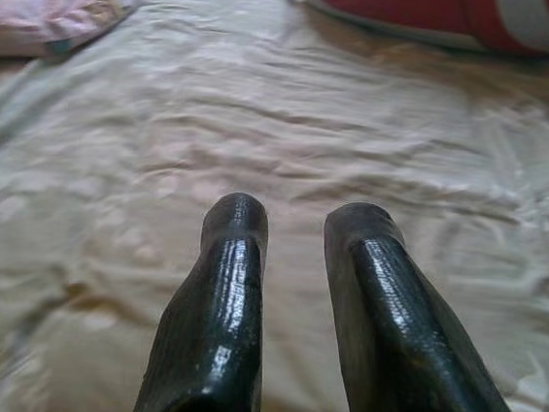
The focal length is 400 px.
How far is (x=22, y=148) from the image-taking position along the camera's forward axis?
1.223ft

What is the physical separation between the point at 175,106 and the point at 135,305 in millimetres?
264

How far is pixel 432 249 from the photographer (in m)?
0.359

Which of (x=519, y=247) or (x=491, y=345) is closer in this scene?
(x=491, y=345)

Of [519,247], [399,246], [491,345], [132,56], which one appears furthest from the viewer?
[132,56]

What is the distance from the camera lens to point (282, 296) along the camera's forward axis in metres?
0.300

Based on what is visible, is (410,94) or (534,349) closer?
(534,349)

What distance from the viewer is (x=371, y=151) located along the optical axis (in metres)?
0.453

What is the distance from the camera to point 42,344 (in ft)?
0.833

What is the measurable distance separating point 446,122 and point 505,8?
0.798 feet

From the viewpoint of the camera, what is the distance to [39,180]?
348 millimetres

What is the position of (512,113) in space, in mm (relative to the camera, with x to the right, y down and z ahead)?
(345, -135, 565)

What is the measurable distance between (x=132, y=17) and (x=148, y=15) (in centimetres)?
2.7

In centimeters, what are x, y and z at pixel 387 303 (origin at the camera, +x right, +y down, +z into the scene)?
(1.7, 1.5, 6.1)

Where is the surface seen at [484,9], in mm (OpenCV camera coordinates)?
(328, -308, 604)

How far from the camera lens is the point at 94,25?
0.540 metres

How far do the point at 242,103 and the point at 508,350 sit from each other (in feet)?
1.228

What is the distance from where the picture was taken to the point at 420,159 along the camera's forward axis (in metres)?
0.455

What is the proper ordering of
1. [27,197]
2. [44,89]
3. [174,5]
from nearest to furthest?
1. [27,197]
2. [44,89]
3. [174,5]

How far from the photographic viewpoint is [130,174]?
372mm

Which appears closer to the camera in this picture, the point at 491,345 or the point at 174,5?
the point at 491,345

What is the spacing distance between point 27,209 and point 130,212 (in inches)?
3.30

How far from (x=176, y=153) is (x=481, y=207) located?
1.060 ft
